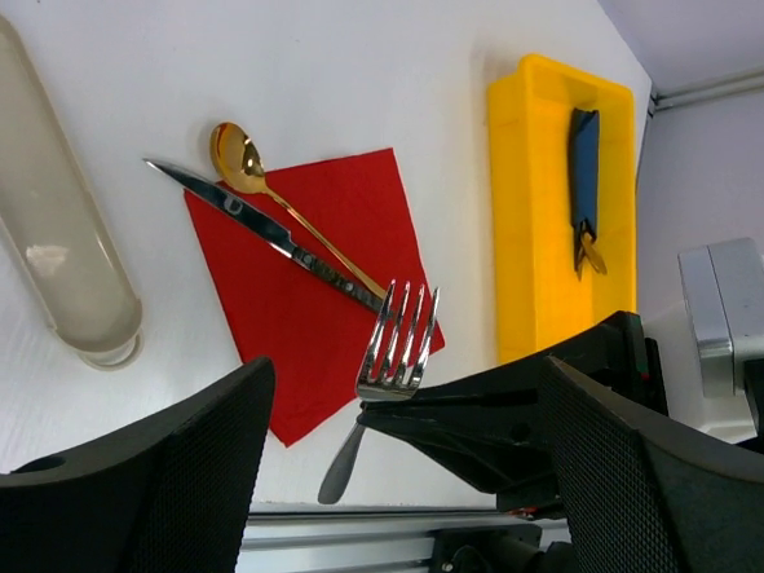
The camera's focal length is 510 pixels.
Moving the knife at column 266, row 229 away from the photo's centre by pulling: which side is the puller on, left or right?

left

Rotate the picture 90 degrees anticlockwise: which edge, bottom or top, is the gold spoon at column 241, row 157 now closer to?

bottom

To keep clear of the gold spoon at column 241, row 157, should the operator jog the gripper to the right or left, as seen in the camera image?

right

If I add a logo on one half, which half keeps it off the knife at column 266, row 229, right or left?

right

